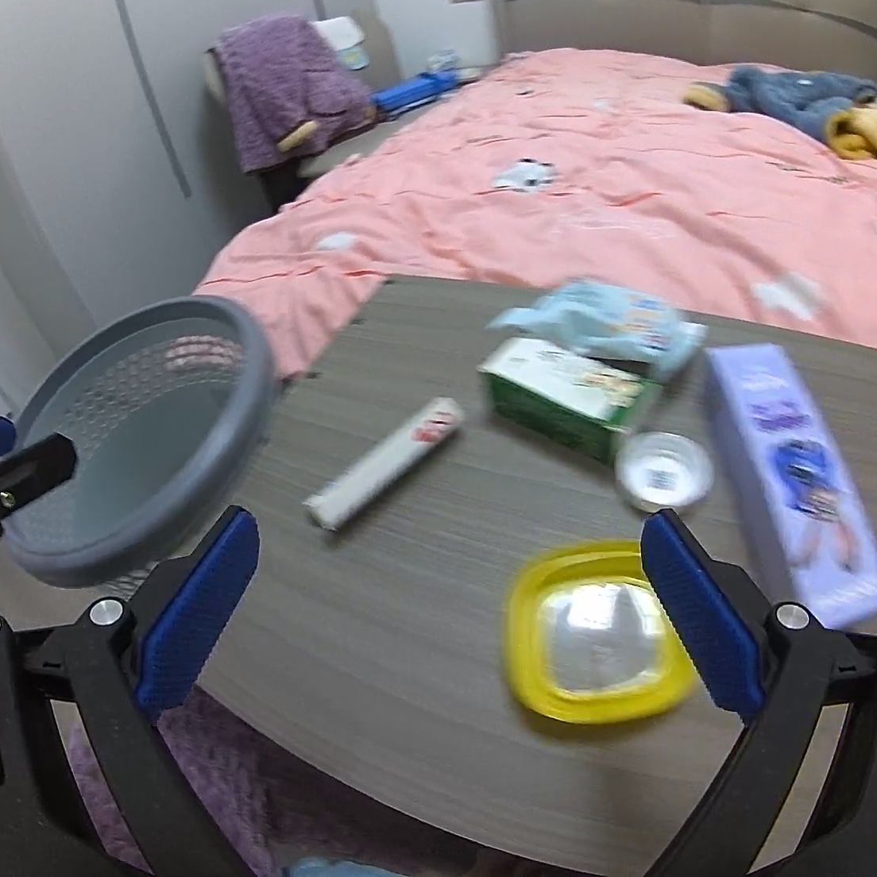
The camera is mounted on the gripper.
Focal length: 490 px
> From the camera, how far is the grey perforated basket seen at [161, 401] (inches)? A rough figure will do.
17 inches
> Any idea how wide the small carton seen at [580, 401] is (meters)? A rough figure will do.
0.04 meters
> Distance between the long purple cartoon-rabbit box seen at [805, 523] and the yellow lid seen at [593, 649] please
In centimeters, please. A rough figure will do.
10 centimeters
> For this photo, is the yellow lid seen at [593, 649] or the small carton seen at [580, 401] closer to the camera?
the yellow lid
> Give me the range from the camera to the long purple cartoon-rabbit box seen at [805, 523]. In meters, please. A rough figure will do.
0.15 meters
